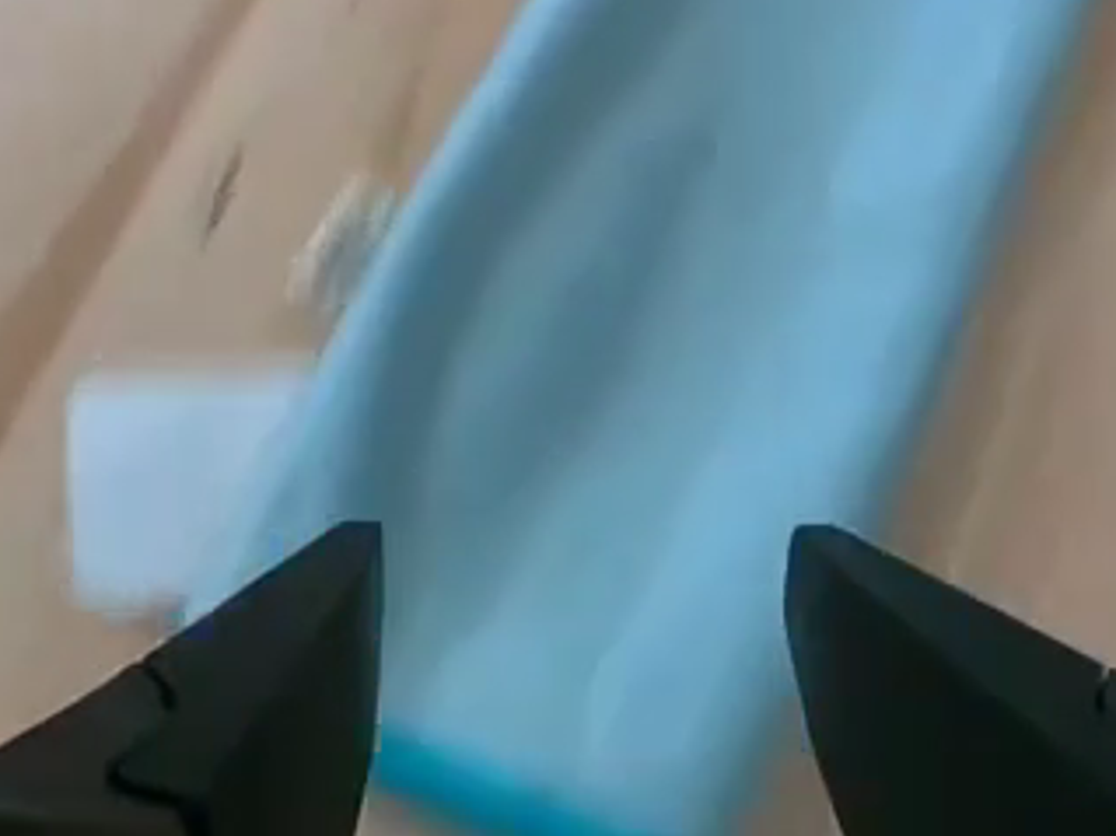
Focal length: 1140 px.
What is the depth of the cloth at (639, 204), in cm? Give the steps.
True size ≈ 8.9 cm
Edge pixels: (454, 123), (947, 341)
Size in pixels = sqrt((947 - 454)^2 + (341 - 123)^2) = 539 px
Distance from the camera = focal length * true size / size in pixels = 1140 * 8.9 / 539 = 18.8 cm
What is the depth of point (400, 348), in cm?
18.0
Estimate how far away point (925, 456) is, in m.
0.188
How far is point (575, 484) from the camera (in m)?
0.181
